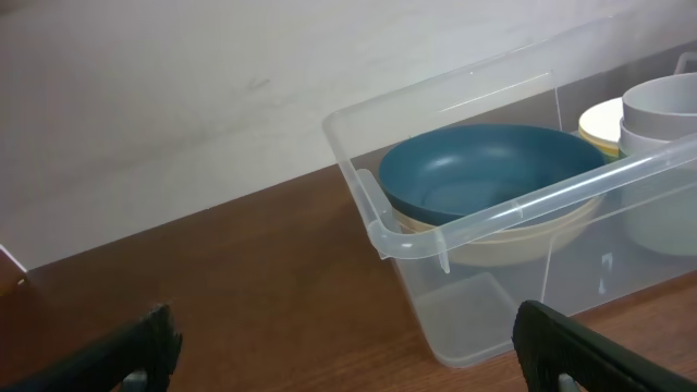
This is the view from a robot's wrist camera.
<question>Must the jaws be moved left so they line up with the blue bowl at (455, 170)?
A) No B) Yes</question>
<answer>A</answer>
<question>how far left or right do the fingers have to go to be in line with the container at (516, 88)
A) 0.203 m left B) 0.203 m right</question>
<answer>B</answer>
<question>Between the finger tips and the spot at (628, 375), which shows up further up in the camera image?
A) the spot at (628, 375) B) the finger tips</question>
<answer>B</answer>
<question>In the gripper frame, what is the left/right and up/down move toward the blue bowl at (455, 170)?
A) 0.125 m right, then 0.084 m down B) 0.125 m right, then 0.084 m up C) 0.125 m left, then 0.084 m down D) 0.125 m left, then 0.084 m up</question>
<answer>A</answer>
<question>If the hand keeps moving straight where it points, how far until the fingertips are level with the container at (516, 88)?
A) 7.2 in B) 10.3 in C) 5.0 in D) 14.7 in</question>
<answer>D</answer>
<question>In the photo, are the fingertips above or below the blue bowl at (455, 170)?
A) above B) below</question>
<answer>B</answer>
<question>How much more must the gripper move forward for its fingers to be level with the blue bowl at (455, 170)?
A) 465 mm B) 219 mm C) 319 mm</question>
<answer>C</answer>
